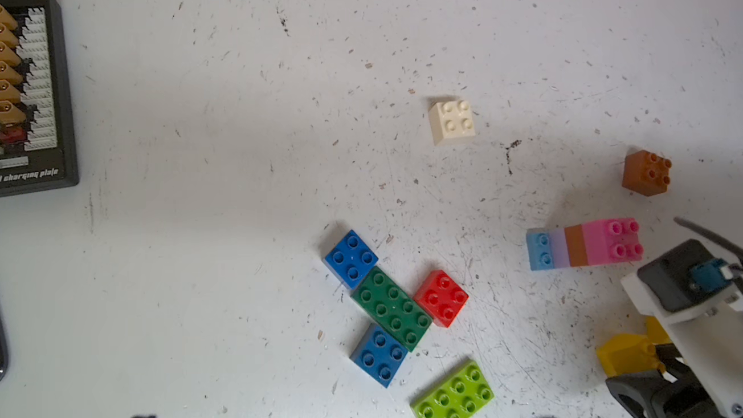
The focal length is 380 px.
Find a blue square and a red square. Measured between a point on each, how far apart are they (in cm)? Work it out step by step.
Blue square: pixel (351, 258), depth ≈ 29.7 cm
Red square: pixel (441, 296), depth ≈ 30.5 cm
Difference across the image ≈ 7.8 cm
Depth difference = 30.5 − 29.7 = 0.8 cm
Total distance = √(difference across the image² + depth difference²) = √(7.8² + 0.8²) = 7.8 cm
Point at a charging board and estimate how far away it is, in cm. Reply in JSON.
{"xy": [5, 89], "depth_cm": 26.9}
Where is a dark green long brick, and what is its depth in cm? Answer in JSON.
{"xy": [392, 307], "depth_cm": 30.4}
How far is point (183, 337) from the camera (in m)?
0.284
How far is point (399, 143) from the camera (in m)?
0.341
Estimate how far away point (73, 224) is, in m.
0.283
